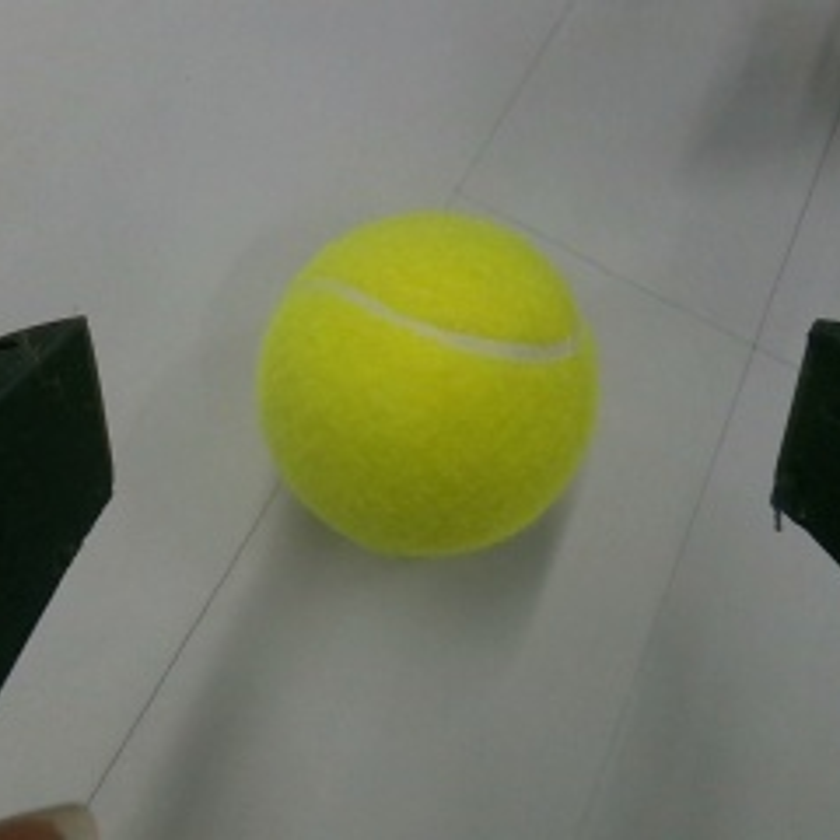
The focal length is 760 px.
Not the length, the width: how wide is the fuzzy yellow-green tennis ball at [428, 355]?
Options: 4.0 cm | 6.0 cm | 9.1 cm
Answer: 6.0 cm
